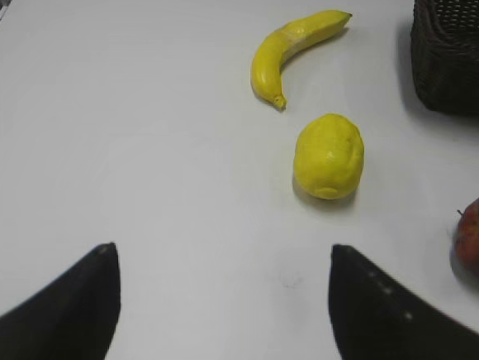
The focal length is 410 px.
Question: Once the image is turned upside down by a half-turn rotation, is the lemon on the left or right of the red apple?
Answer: right

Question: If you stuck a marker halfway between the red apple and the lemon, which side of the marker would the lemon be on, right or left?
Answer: left

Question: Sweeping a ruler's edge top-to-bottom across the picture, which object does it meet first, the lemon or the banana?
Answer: the banana

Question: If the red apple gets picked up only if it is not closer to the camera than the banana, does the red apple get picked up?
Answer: no

